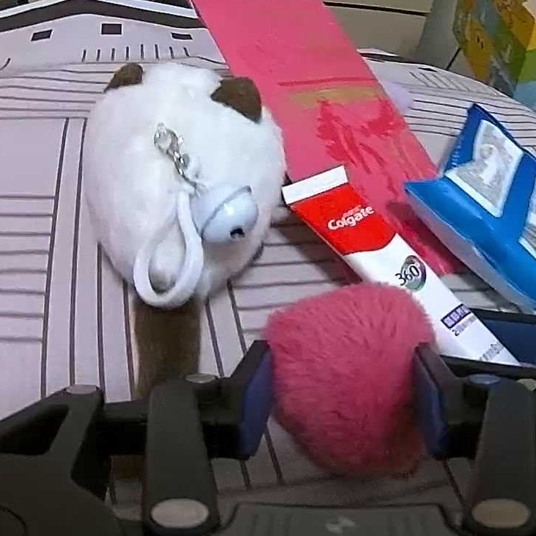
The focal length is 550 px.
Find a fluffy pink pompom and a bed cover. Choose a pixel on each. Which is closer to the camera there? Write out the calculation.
Fluffy pink pompom: at (344, 345), depth ≈ 15.0 cm
Bed cover: at (6, 302), depth ≈ 17.1 cm
Depths: 15.0 < 17.1
Answer: fluffy pink pompom
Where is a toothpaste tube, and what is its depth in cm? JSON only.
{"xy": [324, 200], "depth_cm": 21.5}
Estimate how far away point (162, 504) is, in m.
0.060
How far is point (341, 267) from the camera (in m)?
0.227
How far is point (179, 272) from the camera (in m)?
0.152
